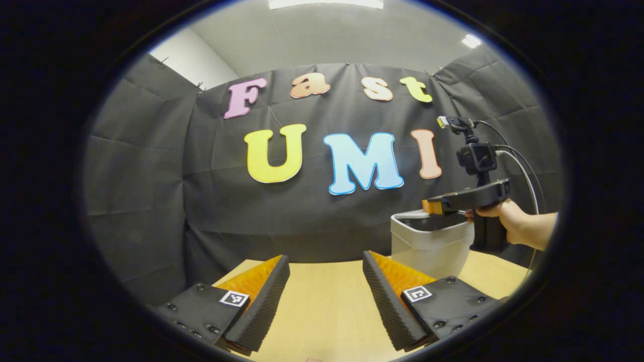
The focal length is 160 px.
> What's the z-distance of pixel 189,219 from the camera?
Approximately 75.5 cm.
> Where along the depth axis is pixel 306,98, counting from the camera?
It's 79.0 cm away.
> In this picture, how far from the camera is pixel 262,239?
I'd estimate 75.8 cm.
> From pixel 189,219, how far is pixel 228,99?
Roughly 93.6 cm.
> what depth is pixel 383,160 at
It's roughly 74.5 cm from the lens.
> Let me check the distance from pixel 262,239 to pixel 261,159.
Somewhere around 47.0 cm.
